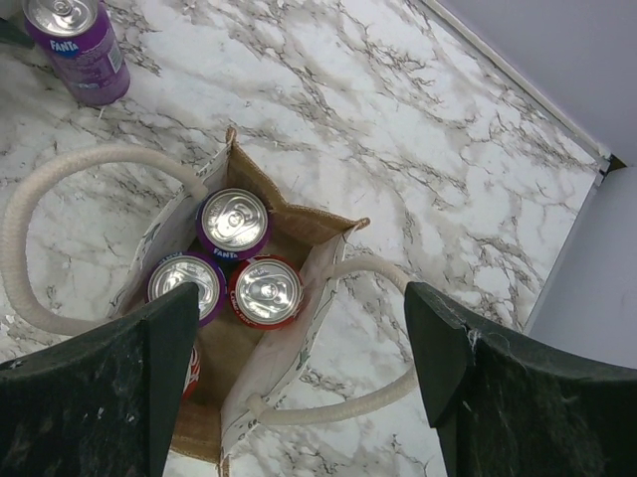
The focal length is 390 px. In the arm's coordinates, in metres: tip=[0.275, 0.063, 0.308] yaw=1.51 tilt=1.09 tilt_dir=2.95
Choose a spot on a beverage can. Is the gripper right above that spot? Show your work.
Beverage can: pixel (266, 285)
Going straight down, the gripper lands at: (256, 305)
Gap right in the image ~ 0.007 m
Gap up in the image ~ 0.016 m
Image right, in the arm's axes = (cos(yaw), sin(yaw)) = (cos(1.51), sin(1.51)) = (0.061, 0.998)
Image up, in the arm's axes = (-sin(yaw), cos(yaw)) = (-0.998, 0.061)
Move = gap right * image right + gap up * image up = 0.007 * (0.061, 0.998) + 0.016 * (-0.998, 0.061) = (-0.016, 0.008) m
Target = tip + move = (0.275, 0.063) + (-0.016, 0.008) = (0.259, 0.071) m
Length of the move = sqrt((-0.016)**2 + 0.008**2) = 0.018 m
Lined up (within 0.02 m)? 0.018 < 0.02, so yes
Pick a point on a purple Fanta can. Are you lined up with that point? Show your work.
Purple Fanta can: pixel (74, 32)
Going straight down, the gripper lands at: (256, 305)
Gap right in the image ~ -0.156 m
Gap up in the image ~ 0.224 m
Image right, in the arm's axes = (cos(yaw), sin(yaw)) = (cos(1.51), sin(1.51)) = (0.061, 0.998)
Image up, in the arm's axes = (-sin(yaw), cos(yaw)) = (-0.998, 0.061)
Move = gap right * image right + gap up * image up = -0.156 * (0.061, 0.998) + 0.224 * (-0.998, 0.061) = (-0.233, -0.142) m
Target = tip + move = (0.275, 0.063) + (-0.233, -0.142) = (0.042, -0.079) m
Length of the move = sqrt((-0.233)**2 + (-0.142)**2) = 0.273 m
Lined up (within 0.02 m)? 0.273 >= 0.02, so no
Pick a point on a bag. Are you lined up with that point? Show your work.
Bag: pixel (251, 365)
Going straight down, the gripper lands at: (256, 305)
Gap right in the image ~ 0.002 m
Gap up in the image ~ -0.054 m
Image right, in the arm's axes = (cos(yaw), sin(yaw)) = (cos(1.51), sin(1.51)) = (0.061, 0.998)
Image up, in the arm's axes = (-sin(yaw), cos(yaw)) = (-0.998, 0.061)
Move = gap right * image right + gap up * image up = 0.002 * (0.061, 0.998) + (-0.054) * (-0.998, 0.061) = (0.054, -0.001) m
Target = tip + move = (0.275, 0.063) + (0.054, -0.001) = (0.329, 0.062) m
Length of the move = sqrt(0.054**2 + (-0.001)**2) = 0.054 m
Lined up (within 0.02 m)? 0.054 >= 0.02, so no
